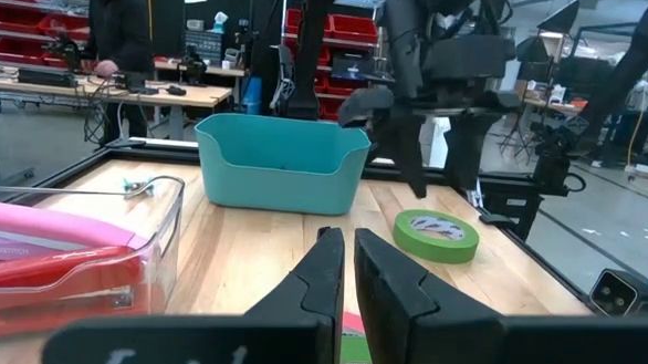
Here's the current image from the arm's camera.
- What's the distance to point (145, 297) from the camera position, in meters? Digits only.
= 0.327
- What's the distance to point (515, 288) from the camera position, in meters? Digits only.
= 0.445
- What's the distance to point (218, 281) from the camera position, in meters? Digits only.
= 0.384
